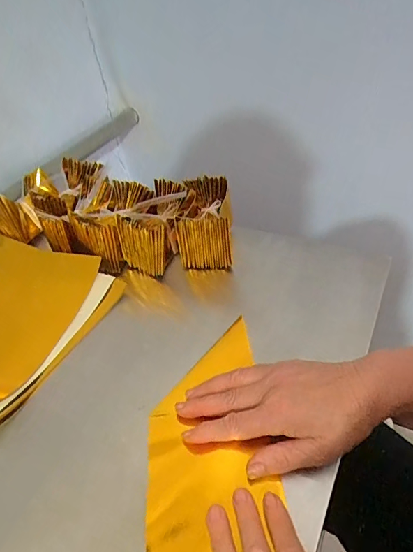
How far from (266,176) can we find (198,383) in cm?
56.2

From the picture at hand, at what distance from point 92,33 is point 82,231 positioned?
1.538 feet

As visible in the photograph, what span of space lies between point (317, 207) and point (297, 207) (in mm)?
46

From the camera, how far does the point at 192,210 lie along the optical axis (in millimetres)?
541

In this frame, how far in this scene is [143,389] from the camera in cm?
40.5

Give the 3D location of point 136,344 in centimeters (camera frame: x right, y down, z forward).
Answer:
(-7.6, 7.4, 44.3)

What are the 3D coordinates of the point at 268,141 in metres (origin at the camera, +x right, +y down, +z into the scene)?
(0.111, -0.241, 0.734)

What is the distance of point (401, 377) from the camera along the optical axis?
0.32 metres

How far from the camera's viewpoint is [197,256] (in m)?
0.51

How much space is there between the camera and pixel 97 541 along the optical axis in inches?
12.38

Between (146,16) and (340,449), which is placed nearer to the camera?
(340,449)

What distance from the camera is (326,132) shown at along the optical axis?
2.017 feet

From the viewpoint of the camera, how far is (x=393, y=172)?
2.188 ft

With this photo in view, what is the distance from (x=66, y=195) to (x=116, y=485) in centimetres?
39.5

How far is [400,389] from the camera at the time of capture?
0.32 m

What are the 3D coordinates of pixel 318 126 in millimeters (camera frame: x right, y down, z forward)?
(166, -222, 607)

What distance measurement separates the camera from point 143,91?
2.604ft

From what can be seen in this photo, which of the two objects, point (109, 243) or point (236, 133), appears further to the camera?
point (236, 133)

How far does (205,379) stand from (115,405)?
3.56 inches

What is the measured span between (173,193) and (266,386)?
0.27 meters

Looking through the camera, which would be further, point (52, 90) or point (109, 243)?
point (52, 90)

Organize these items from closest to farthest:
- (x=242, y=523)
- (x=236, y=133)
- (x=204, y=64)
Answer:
(x=242, y=523)
(x=204, y=64)
(x=236, y=133)

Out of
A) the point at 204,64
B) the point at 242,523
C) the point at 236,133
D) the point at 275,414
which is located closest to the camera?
the point at 242,523
